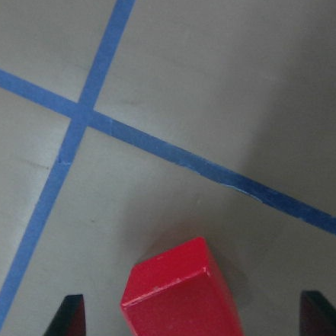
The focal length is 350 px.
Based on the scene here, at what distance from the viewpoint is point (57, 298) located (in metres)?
0.224

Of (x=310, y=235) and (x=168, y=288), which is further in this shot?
(x=310, y=235)

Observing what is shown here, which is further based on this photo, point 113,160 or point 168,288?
point 113,160

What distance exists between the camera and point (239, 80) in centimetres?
20.4

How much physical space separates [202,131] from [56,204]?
0.100 metres

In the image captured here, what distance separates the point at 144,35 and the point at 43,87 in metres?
0.066

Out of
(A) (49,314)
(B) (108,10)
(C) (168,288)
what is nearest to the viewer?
(C) (168,288)

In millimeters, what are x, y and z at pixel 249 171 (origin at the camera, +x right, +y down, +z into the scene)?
(48, 2, 210)

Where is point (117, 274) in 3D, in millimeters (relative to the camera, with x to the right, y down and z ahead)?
(-32, 67, 221)

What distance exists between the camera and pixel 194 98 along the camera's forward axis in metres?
0.206

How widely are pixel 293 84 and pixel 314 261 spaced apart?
0.347 ft

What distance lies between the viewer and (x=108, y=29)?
20.3cm

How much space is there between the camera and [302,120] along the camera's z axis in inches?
8.07

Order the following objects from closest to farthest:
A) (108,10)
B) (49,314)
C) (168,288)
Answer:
(168,288), (108,10), (49,314)

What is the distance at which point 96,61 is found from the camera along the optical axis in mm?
205

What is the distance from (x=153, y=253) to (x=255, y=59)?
0.130 meters

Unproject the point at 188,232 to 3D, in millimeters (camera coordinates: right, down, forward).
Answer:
(13, 40, 216)

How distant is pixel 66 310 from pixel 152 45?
0.479 ft

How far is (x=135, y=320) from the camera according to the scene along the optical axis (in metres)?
0.173

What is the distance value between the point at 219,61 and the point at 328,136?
76mm

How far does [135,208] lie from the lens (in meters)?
0.215

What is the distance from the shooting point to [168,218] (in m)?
0.215

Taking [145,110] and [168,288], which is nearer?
[168,288]
